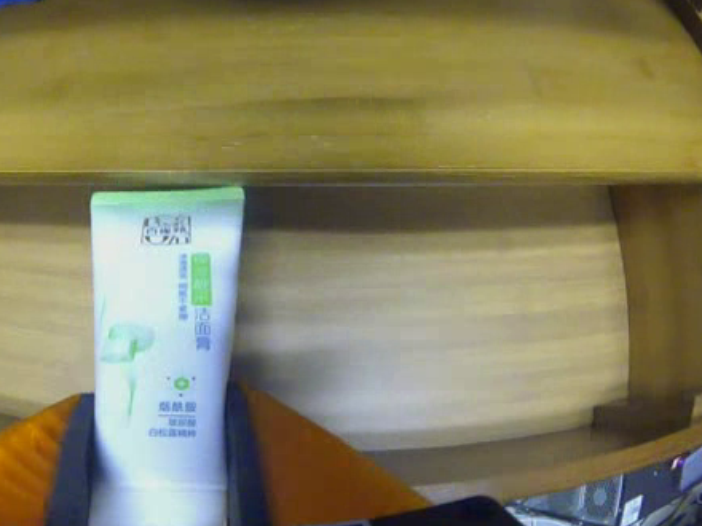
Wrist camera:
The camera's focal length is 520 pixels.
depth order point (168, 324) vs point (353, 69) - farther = point (353, 69)
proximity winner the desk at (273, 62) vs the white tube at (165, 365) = the white tube
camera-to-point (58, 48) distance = 21.8 centimetres
